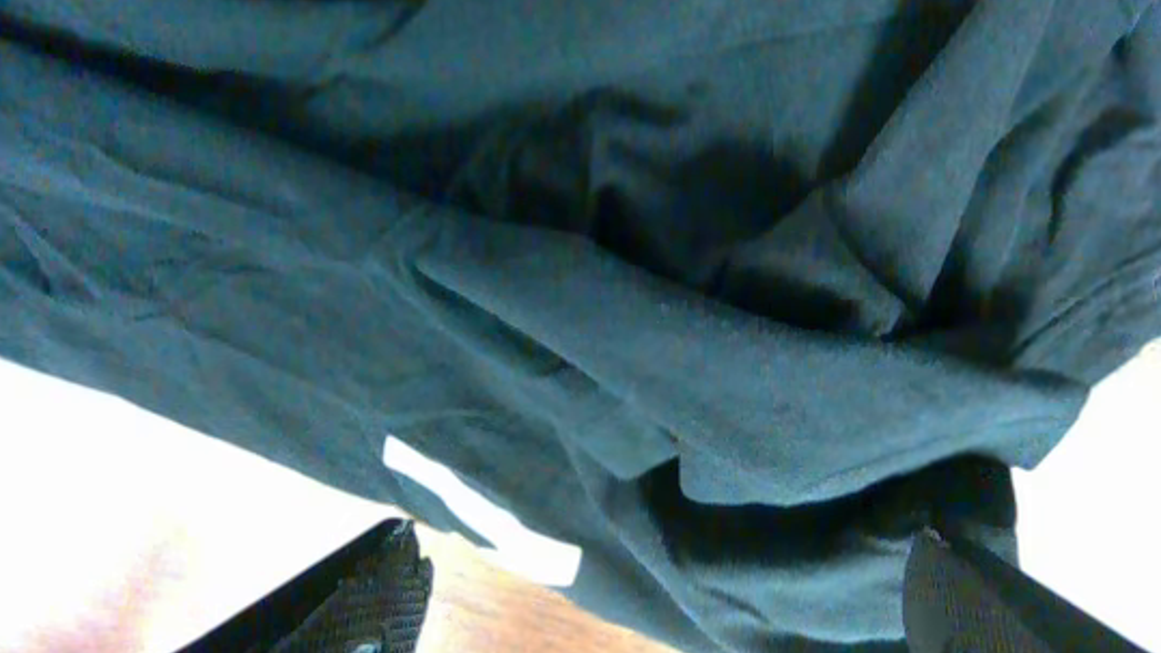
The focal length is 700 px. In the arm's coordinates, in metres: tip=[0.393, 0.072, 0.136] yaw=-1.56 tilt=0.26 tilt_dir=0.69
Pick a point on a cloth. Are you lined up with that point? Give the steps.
Cloth: pixel (692, 348)
Where the gripper would land: (718, 372)
Gap right in the image ≈ -0.006 m
Gap up in the image ≈ 0.005 m
Image right, in the arm's axes = (cos(yaw), sin(yaw)) = (cos(-1.56), sin(-1.56)) = (0.011, -1.000)
Image up, in the arm's axes = (-sin(yaw), cos(yaw)) = (1.000, 0.011)
Move = gap right × image right + gap up × image up = -0.006 × (0.011, -1.000) + 0.005 × (1.000, 0.011) = (0.005, 0.006) m
Target = tip + move = (0.393, 0.072) + (0.005, 0.006) = (0.398, 0.078) m
Distance to move = √(0.005² + 0.006²) = 0.008 m
Lined up (within 0.02 m)? 0.008 < 0.02, so yes
